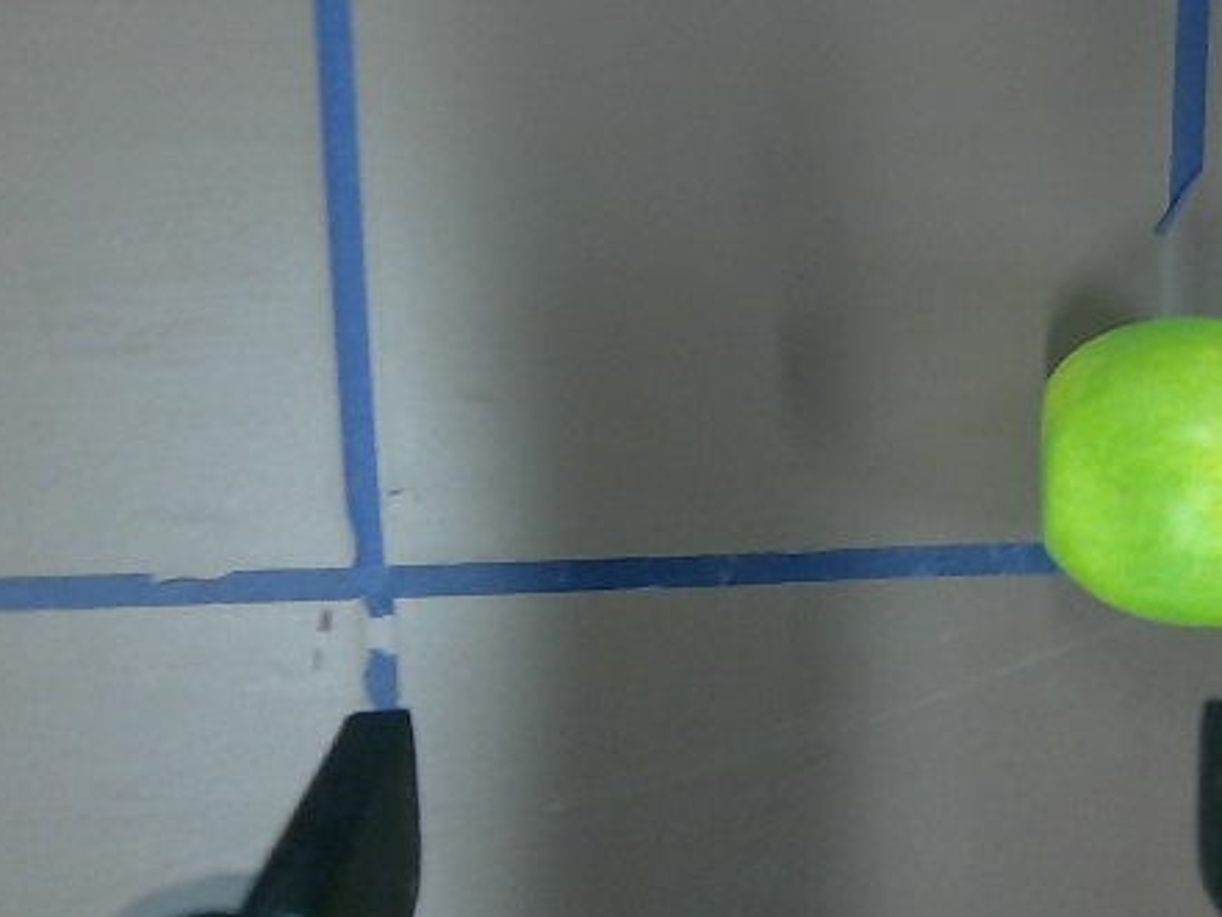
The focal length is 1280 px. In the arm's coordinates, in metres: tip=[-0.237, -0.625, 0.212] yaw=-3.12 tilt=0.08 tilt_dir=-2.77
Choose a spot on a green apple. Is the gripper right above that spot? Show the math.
Green apple: at (1187, 425)
Spot straight below the gripper: (691, 405)
Error right in the image ≈ 0.119 m
Error up in the image ≈ 0.003 m
Image right, in the arm's axes = (cos(yaw), sin(yaw)) = (cos(-3.12), sin(-3.12)) = (-1.000, -0.022)
Image up, in the arm's axes = (-sin(yaw), cos(yaw)) = (0.022, -1.000)
Move = error right · image right + error up · image up = 0.119 · (-1.000, -0.022) + 0.003 · (0.022, -1.000) = (-0.119, -0.006) m
New position = tip + move = (-0.237, -0.625) + (-0.119, -0.006) = (-0.356, -0.631) m
Distance to move = √((-0.119)² + (-0.006)²) = 0.119 m
Lined up (within 0.02 m)? 0.119 ≥ 0.02, so no
